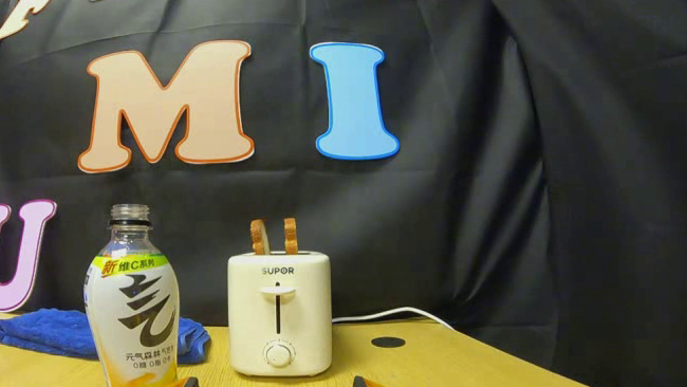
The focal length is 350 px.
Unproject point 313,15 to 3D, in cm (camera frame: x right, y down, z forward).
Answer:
(-5.0, -49.1, 71.7)

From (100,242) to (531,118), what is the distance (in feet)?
3.164

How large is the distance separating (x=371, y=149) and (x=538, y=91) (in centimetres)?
43.3

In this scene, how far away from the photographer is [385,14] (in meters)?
0.749

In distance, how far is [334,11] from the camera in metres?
0.729

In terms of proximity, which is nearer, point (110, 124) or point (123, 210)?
point (123, 210)

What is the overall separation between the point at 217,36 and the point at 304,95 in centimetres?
26.8

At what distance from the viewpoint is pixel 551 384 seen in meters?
0.281

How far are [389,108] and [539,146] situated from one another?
346 mm

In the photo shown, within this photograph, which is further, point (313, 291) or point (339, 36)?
point (339, 36)

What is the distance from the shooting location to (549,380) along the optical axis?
29.2 centimetres

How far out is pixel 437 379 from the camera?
342 millimetres

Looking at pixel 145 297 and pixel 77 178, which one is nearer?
pixel 145 297

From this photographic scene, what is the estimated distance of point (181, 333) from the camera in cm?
41.0

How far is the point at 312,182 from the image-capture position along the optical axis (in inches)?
25.36

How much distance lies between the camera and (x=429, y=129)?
68.4 cm

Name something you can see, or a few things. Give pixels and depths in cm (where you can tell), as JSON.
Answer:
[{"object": "clear water bottle", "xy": [131, 314]}, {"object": "white toaster", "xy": [279, 312], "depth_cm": 35.9}]

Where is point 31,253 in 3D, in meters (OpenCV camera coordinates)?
(-0.651, 0.119, 0.479)
